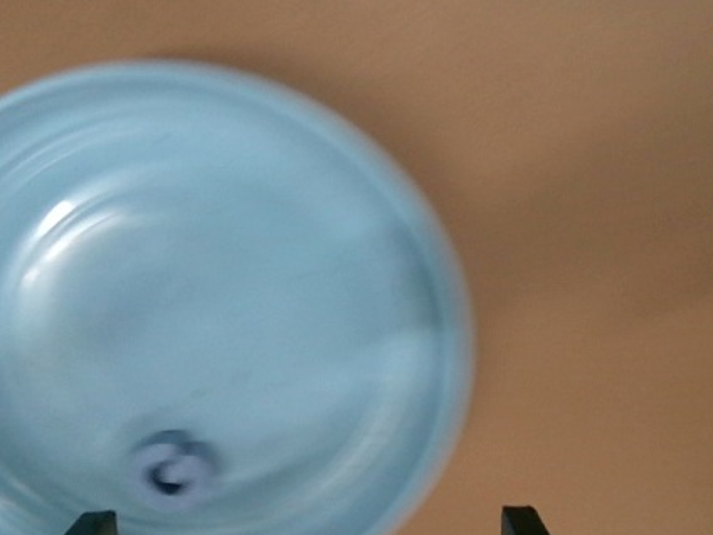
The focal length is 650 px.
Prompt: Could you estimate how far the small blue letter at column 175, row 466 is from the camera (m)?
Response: It's roughly 0.245 m from the lens.

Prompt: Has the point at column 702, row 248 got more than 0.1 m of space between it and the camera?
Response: Yes

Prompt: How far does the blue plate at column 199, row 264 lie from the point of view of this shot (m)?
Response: Depth: 0.228 m.

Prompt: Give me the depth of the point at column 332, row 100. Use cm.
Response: Its depth is about 22.0 cm.

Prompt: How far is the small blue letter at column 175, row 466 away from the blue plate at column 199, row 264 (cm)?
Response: Approximately 8.0 cm.

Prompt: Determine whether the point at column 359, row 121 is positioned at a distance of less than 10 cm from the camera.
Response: No

